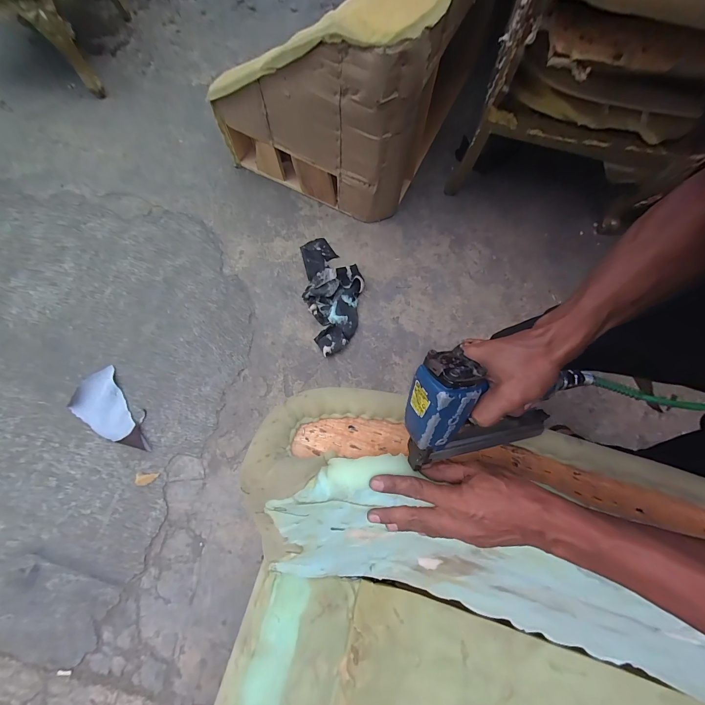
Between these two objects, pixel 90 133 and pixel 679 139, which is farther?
pixel 90 133

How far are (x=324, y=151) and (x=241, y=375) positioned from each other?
0.764 meters

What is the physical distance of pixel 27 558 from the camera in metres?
0.904

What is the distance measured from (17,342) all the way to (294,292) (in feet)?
3.105

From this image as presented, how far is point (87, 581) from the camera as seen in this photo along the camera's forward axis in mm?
887

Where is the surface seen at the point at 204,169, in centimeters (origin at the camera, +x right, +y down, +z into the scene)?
(-57.6, -71.1, 119.4)

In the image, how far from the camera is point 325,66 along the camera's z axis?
0.728m

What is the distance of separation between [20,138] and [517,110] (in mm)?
1802

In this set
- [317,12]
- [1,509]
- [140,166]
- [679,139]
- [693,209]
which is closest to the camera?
[693,209]

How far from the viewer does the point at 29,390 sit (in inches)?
39.45

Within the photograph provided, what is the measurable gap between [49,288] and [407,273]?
4.199 ft

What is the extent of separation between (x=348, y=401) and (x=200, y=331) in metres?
0.849

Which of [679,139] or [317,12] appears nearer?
[679,139]

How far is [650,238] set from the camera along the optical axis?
0.281 metres

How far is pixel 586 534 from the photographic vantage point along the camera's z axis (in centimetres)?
26.8

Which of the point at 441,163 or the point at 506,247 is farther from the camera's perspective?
the point at 441,163

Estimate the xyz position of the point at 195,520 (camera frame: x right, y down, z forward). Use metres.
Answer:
(-0.470, 0.504, 0.920)

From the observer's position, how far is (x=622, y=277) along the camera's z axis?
0.904ft

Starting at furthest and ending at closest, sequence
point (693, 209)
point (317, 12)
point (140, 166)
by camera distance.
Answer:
point (317, 12), point (140, 166), point (693, 209)

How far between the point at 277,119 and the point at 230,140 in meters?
0.260

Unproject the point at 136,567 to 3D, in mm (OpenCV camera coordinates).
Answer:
(-628, 625, 893)

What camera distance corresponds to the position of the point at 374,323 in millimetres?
1078

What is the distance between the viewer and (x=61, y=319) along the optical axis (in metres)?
1.067
